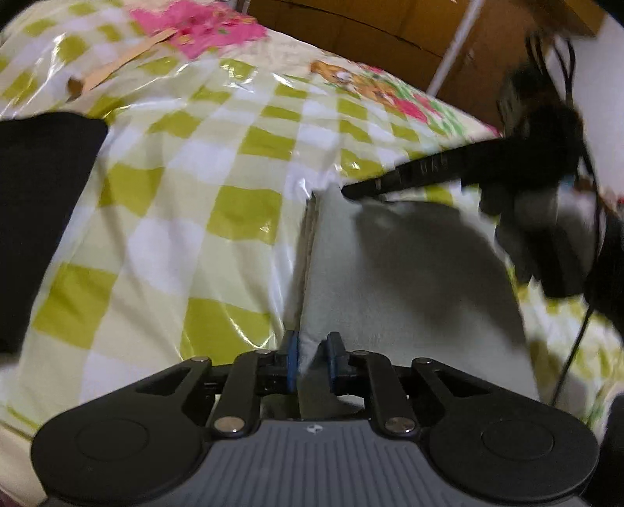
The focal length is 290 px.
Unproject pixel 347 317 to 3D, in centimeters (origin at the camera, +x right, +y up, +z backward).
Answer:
(2.1, -3.0, -18.2)

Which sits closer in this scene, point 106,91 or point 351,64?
point 106,91

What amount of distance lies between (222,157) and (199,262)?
0.416 feet

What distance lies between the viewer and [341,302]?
18.7 cm

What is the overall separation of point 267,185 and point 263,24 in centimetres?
230.8

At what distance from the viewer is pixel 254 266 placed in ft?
0.658

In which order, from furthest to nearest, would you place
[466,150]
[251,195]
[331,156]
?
[331,156] → [251,195] → [466,150]

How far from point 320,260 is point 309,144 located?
18.7 centimetres

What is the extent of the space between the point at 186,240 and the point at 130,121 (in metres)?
0.195

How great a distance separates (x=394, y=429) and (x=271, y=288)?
0.146 meters

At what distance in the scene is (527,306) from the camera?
0.278 meters

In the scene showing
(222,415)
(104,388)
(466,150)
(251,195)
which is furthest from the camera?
(251,195)

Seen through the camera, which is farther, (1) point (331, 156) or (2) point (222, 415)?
(1) point (331, 156)

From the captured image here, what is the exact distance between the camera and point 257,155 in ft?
0.914

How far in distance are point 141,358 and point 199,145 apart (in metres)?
0.215

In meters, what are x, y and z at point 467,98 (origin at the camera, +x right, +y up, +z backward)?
(1.603, 1.797, -2.346)

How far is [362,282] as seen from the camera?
0.664ft

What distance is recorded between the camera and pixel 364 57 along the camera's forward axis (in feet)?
5.962

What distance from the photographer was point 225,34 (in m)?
0.679

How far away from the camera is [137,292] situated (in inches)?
6.32

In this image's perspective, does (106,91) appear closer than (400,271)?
No

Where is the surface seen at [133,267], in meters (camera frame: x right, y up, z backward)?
(-0.121, 0.002, -0.168)

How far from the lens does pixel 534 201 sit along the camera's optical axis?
14.5 cm
